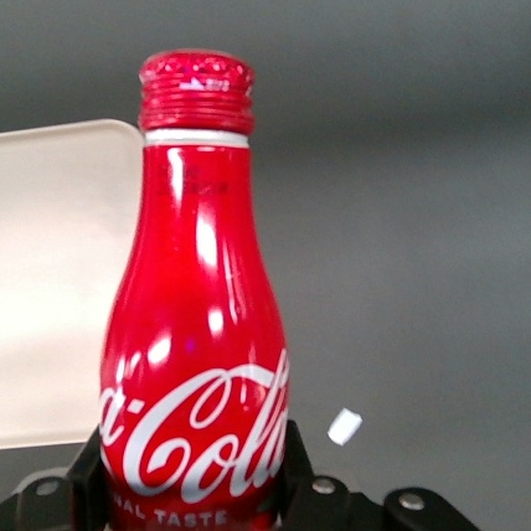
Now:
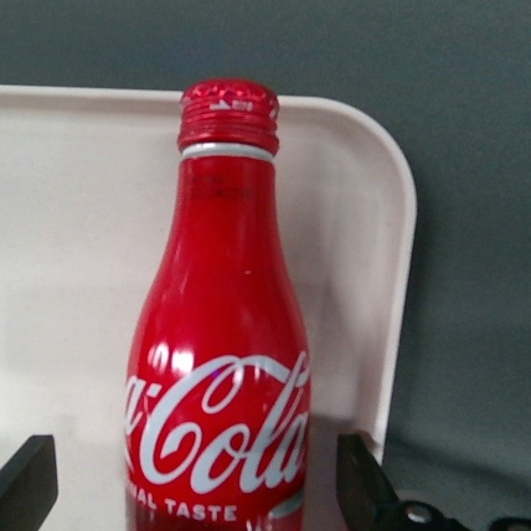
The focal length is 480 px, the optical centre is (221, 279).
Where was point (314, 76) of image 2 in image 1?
[114, 111]
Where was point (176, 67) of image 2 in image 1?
[55, 115]
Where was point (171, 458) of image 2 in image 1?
moved
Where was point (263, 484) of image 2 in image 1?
moved
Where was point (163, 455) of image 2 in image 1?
moved
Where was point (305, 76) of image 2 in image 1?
[110, 112]
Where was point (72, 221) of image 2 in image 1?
[23, 191]
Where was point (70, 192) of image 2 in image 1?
[19, 179]
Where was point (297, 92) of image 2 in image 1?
[108, 119]
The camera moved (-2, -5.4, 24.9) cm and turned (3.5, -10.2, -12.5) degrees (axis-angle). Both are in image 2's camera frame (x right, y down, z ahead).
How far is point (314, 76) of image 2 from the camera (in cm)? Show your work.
In image 1: (114, 111)
Lens distortion: small
Without the rotation = (114, 111) rotated by (-3.5, 10.2, 12.5) degrees = (236, 136)
Disparity in x = 236 - 314 = -78 px
Pixels from centre = 236 - 221 = 15 px
Depth = (focal length * move right - pixels from centre * move ahead) / disparity = (480 * (-2) - 15 * 24.9) / (-78) = (-960 - 373.5) / (-78) = -1333.5 / (-78) = 17.1 cm
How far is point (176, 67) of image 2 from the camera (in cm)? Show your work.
In image 1: (55, 115)
Lens distortion: small
Without the rotation = (55, 115) rotated by (-3.5, 10.2, 12.5) degrees = (181, 131)
Disparity in y = 131 - 67 = 64 px
Pixels from centre = 131 - 279 = -148 px
Depth = (focal length * move down - pixels from centre * move ahead) / disparity = (480 * (-5.4) - (-148) * 24.9) / 64 = (-2592 - (-3685.2)) / 64 = 1093.2 / 64 = 17.1 cm
